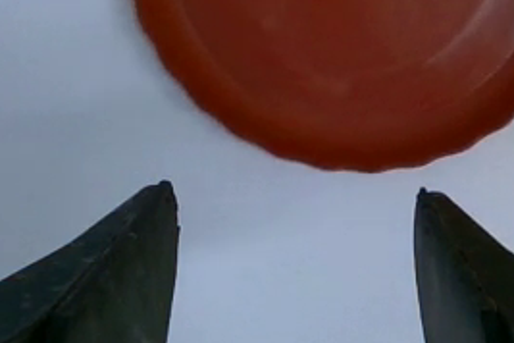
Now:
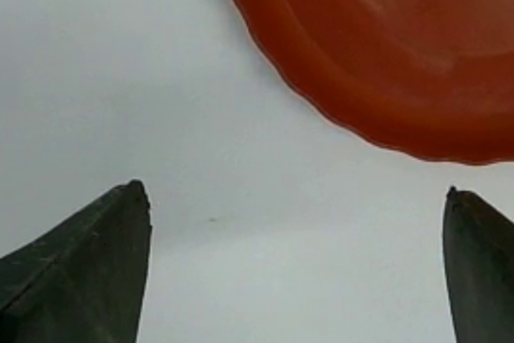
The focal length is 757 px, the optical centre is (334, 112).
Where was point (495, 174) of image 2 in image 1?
[389, 180]
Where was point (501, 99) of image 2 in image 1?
[393, 112]
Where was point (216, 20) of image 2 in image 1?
[129, 50]
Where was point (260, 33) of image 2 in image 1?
[169, 60]
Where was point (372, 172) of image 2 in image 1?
[280, 185]
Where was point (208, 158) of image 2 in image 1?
[128, 179]
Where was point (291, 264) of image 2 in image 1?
[211, 275]
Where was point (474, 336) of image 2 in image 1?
on the gripper
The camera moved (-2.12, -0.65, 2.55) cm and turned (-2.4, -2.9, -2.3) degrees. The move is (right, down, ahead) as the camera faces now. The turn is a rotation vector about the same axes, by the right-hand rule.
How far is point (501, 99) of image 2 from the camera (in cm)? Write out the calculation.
Match in image 1: (393, 112)
Lens distortion: small
Without the rotation = (393, 112) rotated by (2.4, 2.9, 2.3) degrees = (432, 83)
Parallax in x = 432 - 501 = -69 px
Pixels from centre = 432 - 334 = 98 px
Depth = (focal length · move right - pixels from centre · move ahead) / parallax = (757 · (-2.12) - 98 · 2.55) / (-69) = (-1604.84 - 249.9) / (-69) = -1854.74 / (-69) = 26.9 cm
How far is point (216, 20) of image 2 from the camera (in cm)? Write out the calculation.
Match in image 1: (129, 50)
Lens distortion: small
Without the rotation = (129, 50) rotated by (2.4, 2.9, 2.3) degrees = (172, 12)
Parallax in x = 172 - 216 = -44 px
Pixels from centre = 172 - 334 = -162 px
Depth = (focal length · move right - pixels from centre · move ahead) / parallax = (757 · (-2.12) - (-162) · 2.55) / (-44) = (-1604.84 - (-413.1)) / (-44) = -1191.74 / (-44) = 27.1 cm
